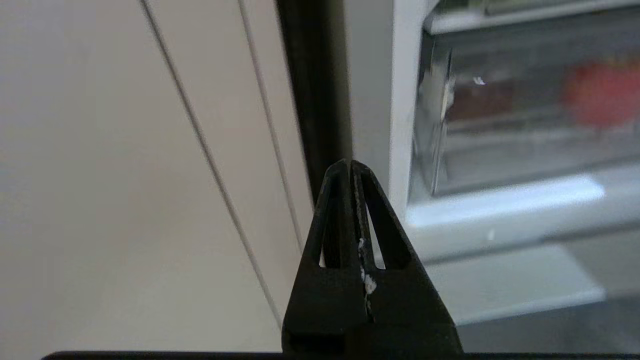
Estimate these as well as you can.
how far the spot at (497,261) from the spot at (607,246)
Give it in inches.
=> 4.7 inches
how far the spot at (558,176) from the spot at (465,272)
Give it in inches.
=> 5.8 inches
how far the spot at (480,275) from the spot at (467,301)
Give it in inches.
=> 1.2 inches
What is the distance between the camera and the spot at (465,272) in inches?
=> 12.8 inches
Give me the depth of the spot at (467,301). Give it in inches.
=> 12.1 inches
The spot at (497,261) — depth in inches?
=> 13.0 inches
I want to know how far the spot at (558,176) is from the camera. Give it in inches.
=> 13.7 inches
